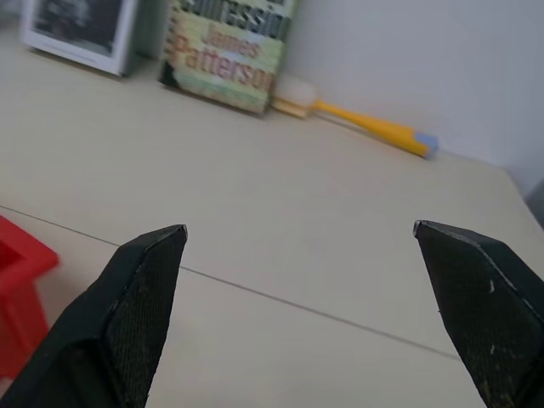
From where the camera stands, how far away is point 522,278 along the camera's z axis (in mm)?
65

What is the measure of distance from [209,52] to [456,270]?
18.86 inches

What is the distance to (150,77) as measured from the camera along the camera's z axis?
530mm

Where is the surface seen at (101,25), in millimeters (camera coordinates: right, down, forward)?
(-236, -255, 472)

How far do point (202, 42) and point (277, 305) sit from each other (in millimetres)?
390

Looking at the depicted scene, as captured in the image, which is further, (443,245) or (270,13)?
(270,13)

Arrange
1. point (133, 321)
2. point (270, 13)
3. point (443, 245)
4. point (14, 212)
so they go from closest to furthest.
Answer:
point (133, 321) < point (443, 245) < point (14, 212) < point (270, 13)

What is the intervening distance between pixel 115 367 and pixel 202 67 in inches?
19.24

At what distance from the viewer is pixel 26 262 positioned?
15.4 cm

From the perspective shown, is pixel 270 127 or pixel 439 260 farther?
pixel 270 127

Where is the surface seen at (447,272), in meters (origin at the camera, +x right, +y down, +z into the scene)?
(0.046, 0.018, 0.086)

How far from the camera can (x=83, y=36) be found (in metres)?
0.48

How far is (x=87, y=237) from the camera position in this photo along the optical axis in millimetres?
263

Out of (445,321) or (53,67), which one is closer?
(445,321)

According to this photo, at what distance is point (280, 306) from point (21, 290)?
0.17 m

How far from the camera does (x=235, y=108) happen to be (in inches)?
20.26

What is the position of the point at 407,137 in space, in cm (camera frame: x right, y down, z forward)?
(22.2, -10.6, 53.1)

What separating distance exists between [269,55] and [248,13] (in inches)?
2.41

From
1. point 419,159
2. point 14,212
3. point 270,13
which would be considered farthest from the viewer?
point 419,159

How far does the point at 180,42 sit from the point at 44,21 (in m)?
0.20

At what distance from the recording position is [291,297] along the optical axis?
0.877 feet

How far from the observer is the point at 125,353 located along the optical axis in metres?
0.06

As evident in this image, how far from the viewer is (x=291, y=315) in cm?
25.3
